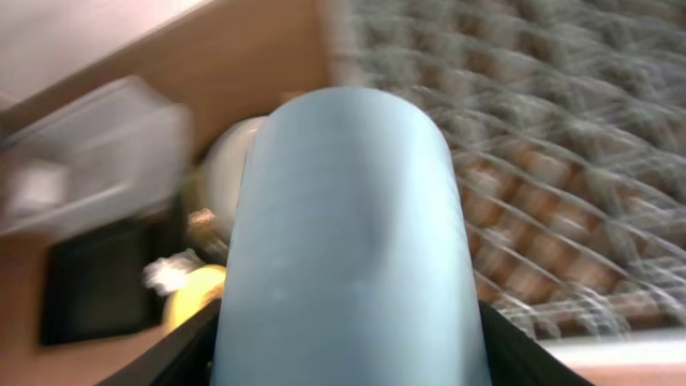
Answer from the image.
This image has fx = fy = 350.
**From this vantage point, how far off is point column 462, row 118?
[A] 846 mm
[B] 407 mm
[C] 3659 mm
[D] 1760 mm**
[B]

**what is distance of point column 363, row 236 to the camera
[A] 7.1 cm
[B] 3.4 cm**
[A]

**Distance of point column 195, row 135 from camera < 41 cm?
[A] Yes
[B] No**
[B]

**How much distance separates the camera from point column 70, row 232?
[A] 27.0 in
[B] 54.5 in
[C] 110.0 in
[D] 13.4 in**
[A]

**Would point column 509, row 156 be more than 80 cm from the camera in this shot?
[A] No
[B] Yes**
[A]

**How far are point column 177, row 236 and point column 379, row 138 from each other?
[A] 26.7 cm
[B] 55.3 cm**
[B]

